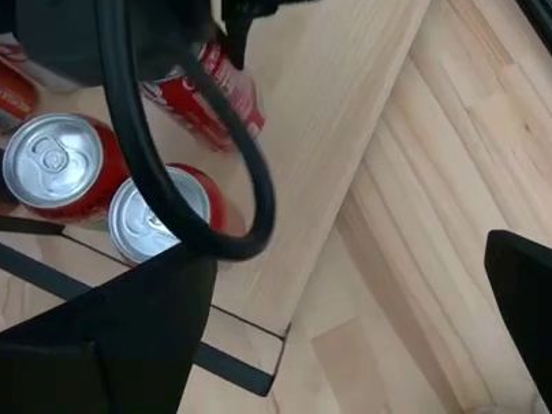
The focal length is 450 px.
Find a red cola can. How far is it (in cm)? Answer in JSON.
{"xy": [64, 168], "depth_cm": 24.4}
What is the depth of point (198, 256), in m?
0.093
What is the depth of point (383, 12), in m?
0.409
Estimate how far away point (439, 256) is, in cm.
40.3
